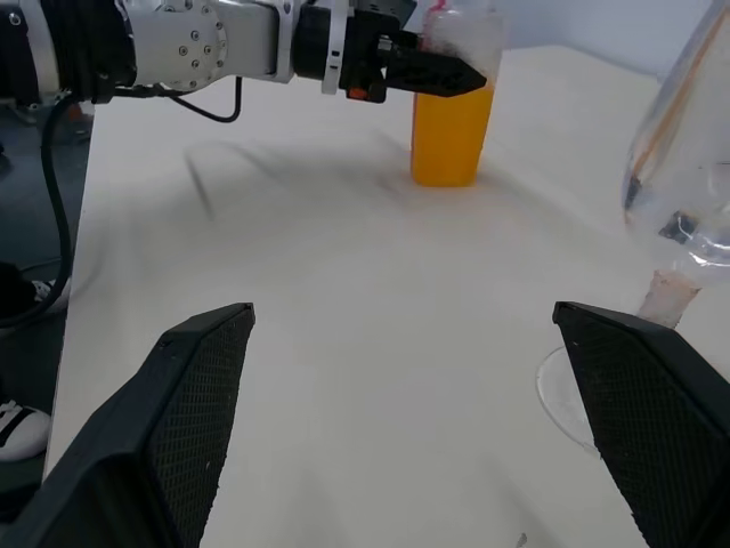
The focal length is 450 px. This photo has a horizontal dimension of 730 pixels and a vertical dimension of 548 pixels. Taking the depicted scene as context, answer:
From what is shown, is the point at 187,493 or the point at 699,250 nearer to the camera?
the point at 187,493

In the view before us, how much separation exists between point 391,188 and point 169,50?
18.3 cm

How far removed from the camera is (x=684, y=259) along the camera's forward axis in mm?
147

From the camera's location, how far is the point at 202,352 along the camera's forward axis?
7.5 centimetres

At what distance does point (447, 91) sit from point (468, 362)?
0.189 meters

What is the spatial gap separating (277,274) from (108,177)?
0.201 metres

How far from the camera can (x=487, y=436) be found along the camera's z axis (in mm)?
197

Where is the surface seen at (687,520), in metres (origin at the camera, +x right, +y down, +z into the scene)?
(0.046, 0.034, 0.063)

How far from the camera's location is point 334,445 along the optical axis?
192 millimetres

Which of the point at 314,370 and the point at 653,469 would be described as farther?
the point at 314,370

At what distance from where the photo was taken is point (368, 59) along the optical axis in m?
0.301

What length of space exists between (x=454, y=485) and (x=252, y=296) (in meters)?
0.151

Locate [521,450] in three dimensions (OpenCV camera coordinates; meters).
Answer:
(0.070, 0.075, 0.192)

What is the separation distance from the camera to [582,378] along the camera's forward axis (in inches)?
3.66

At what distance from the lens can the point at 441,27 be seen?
0.950 feet

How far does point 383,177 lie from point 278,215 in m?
0.100

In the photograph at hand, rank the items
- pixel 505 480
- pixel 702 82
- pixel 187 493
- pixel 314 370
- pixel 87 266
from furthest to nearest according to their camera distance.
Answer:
pixel 87 266 → pixel 314 370 → pixel 505 480 → pixel 702 82 → pixel 187 493

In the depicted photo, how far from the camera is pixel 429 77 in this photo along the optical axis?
301mm

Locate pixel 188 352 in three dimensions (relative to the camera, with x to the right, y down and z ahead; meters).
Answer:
(-0.027, 0.012, 0.073)

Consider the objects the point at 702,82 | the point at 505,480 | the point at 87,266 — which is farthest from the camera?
the point at 87,266

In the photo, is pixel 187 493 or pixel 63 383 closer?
pixel 187 493

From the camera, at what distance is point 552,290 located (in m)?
0.273

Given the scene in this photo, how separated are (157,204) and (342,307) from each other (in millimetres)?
181
